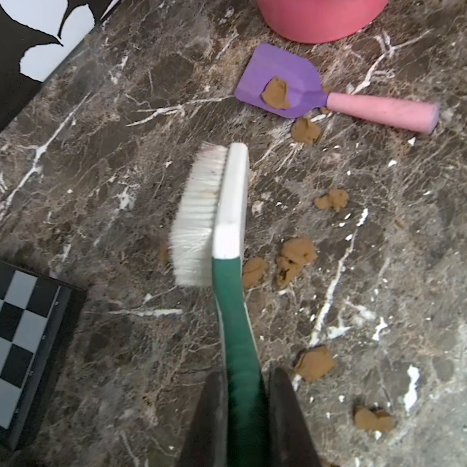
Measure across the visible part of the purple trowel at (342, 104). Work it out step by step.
Physical size ≈ 18.6 cm
Edge pixels: (245, 69), (415, 131)
Apparent size = √((415 − 245)² + (131 − 69)²) = 181 px
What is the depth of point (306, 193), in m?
0.341
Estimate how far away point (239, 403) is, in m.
0.081
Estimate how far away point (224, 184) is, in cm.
14.2
